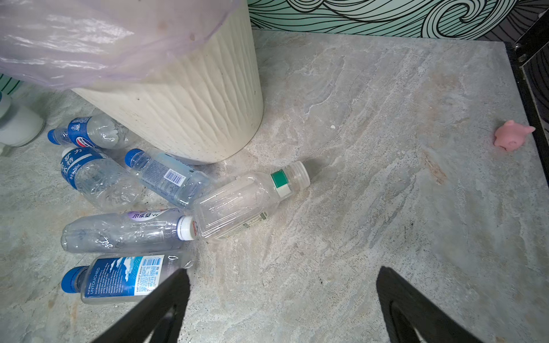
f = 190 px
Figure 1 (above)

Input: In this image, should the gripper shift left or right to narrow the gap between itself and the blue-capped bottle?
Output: left
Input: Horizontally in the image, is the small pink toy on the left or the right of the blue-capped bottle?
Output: right
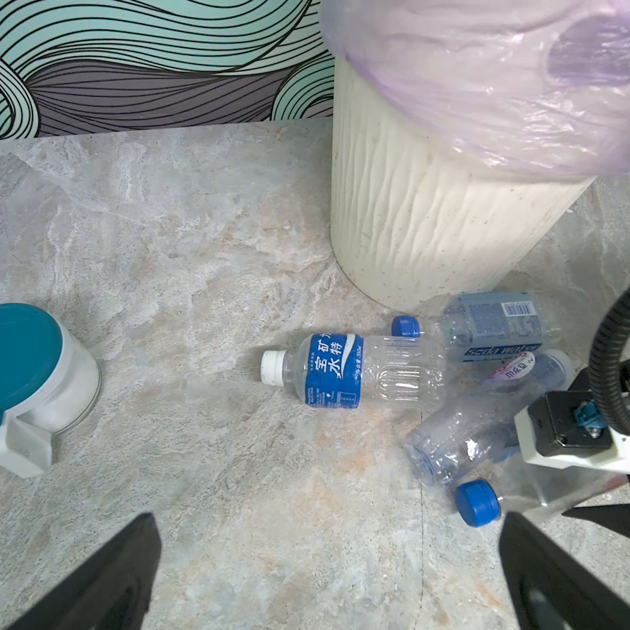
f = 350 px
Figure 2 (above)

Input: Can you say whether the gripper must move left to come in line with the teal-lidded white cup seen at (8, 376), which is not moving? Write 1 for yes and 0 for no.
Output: 1
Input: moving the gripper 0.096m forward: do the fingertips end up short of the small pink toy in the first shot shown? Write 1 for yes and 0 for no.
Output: 1
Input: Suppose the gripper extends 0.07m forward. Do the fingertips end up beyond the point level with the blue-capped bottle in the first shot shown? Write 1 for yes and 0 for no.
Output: 0
